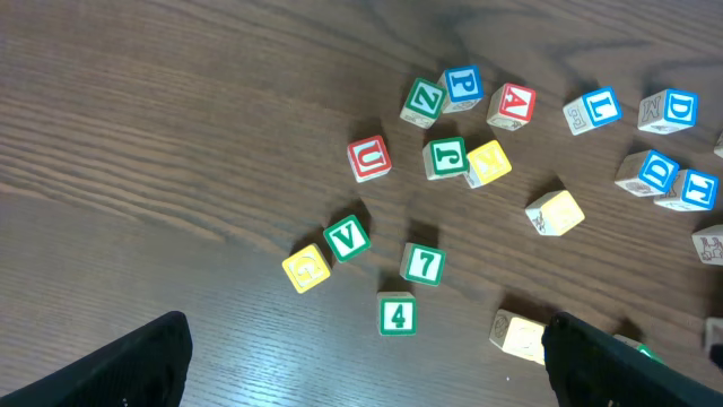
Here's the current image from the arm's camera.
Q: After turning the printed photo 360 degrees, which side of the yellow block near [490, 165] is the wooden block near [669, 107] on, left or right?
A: right
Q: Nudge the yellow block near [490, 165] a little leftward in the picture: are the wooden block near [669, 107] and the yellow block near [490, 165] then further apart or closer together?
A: further apart
